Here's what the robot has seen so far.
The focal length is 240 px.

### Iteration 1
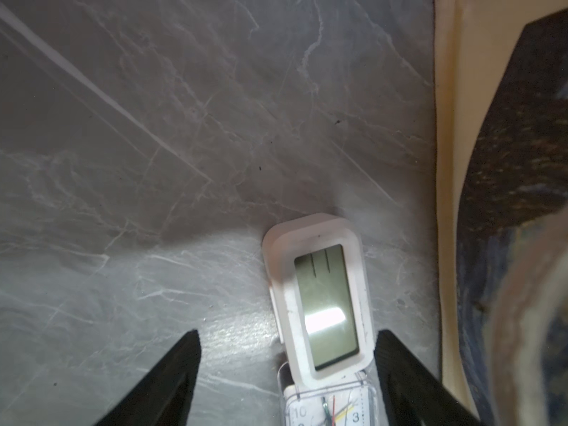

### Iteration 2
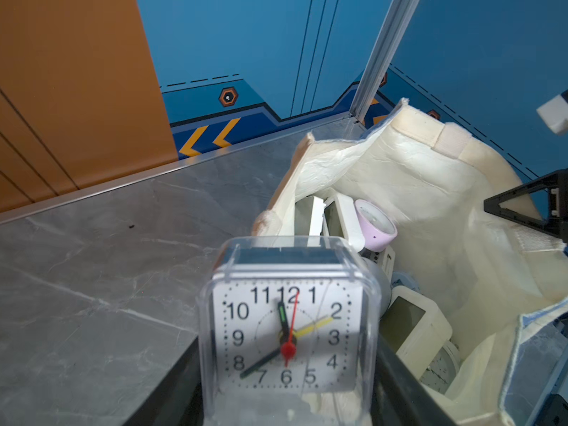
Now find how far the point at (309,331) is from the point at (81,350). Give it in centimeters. 43.2
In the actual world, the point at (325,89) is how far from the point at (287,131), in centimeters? 15.7
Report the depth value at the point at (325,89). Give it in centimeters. 67.9
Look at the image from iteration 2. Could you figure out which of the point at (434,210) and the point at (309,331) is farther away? point at (434,210)
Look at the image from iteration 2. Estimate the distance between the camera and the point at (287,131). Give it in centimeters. 68.1
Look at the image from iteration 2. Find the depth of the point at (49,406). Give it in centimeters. 31.5
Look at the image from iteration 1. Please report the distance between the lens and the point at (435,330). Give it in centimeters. 18.5
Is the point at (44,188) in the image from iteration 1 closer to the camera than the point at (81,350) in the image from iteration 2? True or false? True.
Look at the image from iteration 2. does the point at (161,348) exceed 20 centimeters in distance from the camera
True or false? True.
